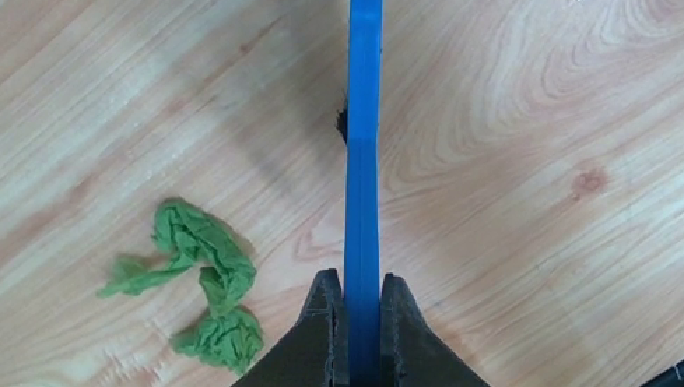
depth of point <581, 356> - 29.5 cm
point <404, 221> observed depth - 26.9 cm
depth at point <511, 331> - 28.9 cm
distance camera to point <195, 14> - 23.9 cm
